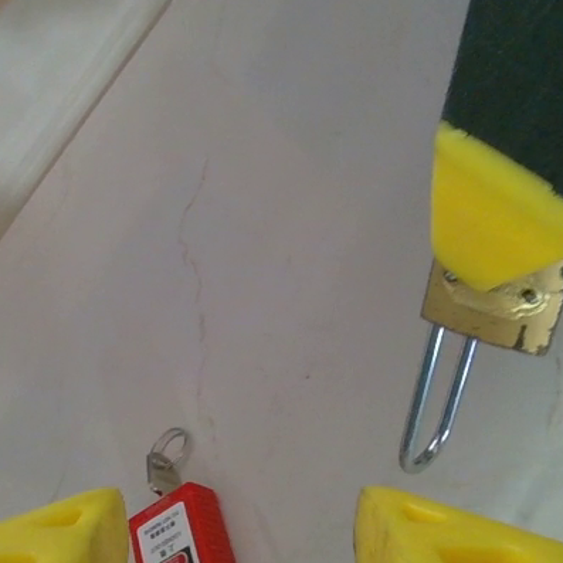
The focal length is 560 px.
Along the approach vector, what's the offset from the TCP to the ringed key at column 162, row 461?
14.4 centimeters.
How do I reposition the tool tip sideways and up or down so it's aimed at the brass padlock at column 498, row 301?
Right by 5.9 centimeters; up by 1.9 centimeters.
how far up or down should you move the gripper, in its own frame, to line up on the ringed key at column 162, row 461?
Down by 11.3 centimeters.
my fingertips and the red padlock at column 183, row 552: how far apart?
15.2 centimeters.
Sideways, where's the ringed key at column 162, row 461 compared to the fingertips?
Left by 3.6 centimeters.
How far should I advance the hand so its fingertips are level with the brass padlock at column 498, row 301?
4.7 centimeters.
